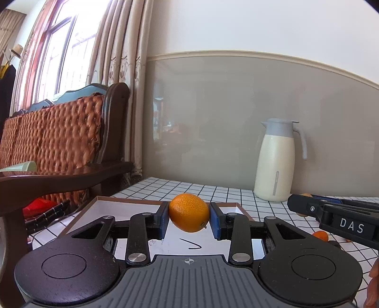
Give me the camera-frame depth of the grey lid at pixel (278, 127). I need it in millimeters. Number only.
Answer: 500
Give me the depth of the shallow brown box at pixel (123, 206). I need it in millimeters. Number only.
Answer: 367
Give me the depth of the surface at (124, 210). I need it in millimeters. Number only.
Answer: 367
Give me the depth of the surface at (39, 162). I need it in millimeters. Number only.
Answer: 667
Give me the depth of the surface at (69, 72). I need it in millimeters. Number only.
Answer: 1023
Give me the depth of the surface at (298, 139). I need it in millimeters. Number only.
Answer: 593
